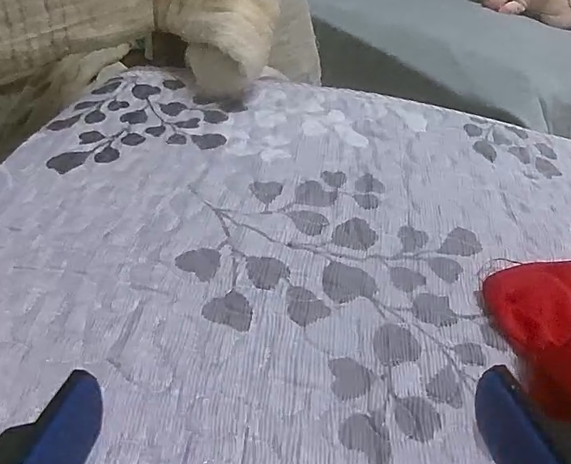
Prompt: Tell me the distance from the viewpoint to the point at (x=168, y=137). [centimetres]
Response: 35.1

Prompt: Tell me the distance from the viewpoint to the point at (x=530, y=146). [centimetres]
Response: 37.9

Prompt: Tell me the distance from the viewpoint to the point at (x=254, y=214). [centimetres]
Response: 28.9

